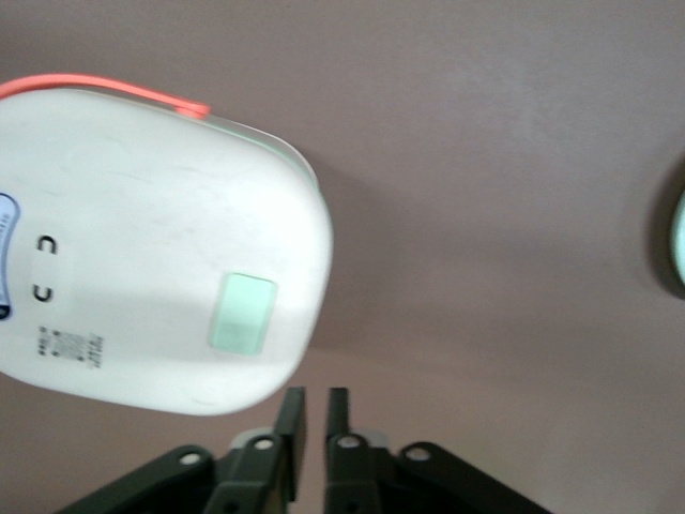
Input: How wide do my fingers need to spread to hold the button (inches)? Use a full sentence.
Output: A gripper closing on the button needs an opening of about 1.0 in.
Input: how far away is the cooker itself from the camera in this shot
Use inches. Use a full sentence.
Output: The cooker itself is at a depth of 7.8 in.
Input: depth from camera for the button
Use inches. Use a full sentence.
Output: The image puts the button at a depth of 8.2 in.
